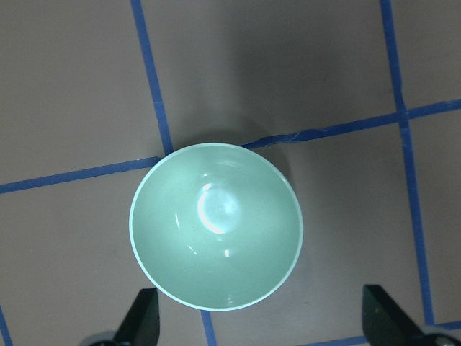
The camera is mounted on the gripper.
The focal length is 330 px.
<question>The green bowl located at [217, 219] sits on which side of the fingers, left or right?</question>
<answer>In this image, the green bowl located at [217, 219] sits on the gripper's left.</answer>
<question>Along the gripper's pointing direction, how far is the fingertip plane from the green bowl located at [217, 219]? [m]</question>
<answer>For the fingertips to be even with the green bowl located at [217, 219], the arm must advance 0.167 meters.</answer>
